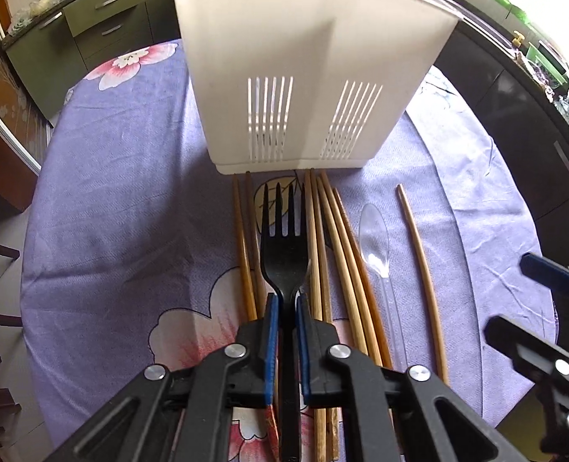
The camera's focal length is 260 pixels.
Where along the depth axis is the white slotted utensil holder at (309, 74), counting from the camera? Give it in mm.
Maybe 114 millimeters.
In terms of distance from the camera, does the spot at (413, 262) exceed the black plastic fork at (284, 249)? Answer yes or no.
Yes
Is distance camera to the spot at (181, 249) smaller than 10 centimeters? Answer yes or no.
No
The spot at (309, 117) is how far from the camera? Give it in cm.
Estimated at 14.7 centimeters.
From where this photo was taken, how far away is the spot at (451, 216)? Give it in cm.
Roughly 20.7 centimeters.
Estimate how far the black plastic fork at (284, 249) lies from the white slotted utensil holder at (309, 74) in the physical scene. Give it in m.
Roughly 0.094 meters in a straight line.
